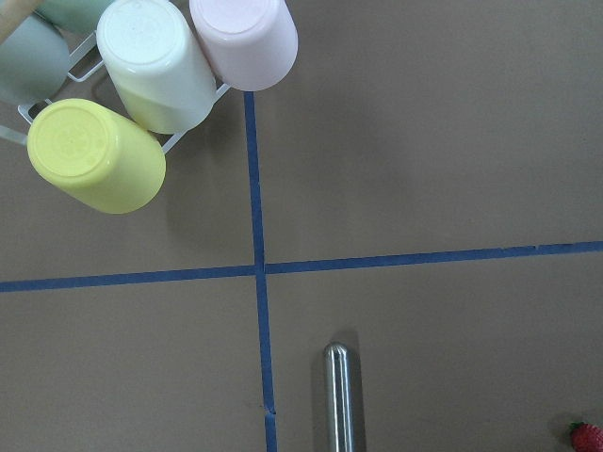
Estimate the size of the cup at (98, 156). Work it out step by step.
Real span ≈ 9.7 cm
Edge pixels: (32, 124), (159, 187)
Span in the image = √((159 - 32)² + (187 - 124)²) = 142 px
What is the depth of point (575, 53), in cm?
42.8
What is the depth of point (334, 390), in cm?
40.4
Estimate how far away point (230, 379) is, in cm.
41.7
